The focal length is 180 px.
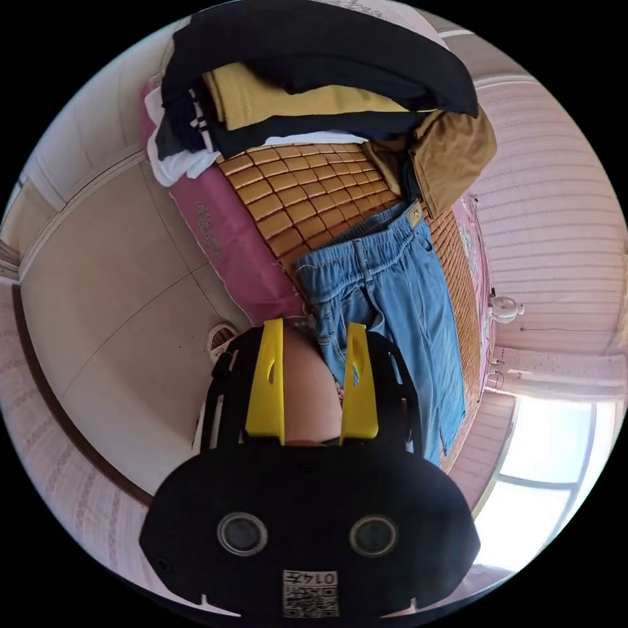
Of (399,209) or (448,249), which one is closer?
(399,209)

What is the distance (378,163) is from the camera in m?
0.24

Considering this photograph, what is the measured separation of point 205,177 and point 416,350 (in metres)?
0.40

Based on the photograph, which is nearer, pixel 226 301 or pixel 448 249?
pixel 448 249

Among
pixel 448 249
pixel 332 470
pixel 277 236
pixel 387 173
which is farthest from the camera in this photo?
pixel 448 249

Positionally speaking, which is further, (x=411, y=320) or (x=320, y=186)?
(x=411, y=320)

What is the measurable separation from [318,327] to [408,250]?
208 millimetres

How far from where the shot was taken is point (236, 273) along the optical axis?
251mm

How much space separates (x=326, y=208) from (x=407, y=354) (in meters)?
0.25

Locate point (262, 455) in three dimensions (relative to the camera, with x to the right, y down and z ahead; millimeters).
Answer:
(-17, 43, 47)

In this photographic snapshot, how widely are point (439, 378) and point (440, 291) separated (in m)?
0.22

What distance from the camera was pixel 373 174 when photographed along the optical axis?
25.2cm

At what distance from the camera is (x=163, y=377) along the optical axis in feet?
1.45

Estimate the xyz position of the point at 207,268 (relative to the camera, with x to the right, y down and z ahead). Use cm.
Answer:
(-35.1, -16.4, 52.1)

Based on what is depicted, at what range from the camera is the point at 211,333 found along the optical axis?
0.51m

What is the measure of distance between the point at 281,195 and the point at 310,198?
0.04 metres

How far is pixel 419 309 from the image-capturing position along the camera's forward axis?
297 mm

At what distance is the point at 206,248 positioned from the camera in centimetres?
29.8

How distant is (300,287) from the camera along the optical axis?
0.616 feet

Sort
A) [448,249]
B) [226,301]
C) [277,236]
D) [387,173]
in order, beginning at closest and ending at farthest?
[277,236], [387,173], [448,249], [226,301]

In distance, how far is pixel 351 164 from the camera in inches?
8.96

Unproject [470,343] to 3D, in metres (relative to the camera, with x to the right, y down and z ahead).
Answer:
(0.633, 0.101, 0.594)

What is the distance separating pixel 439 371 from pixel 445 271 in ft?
0.85
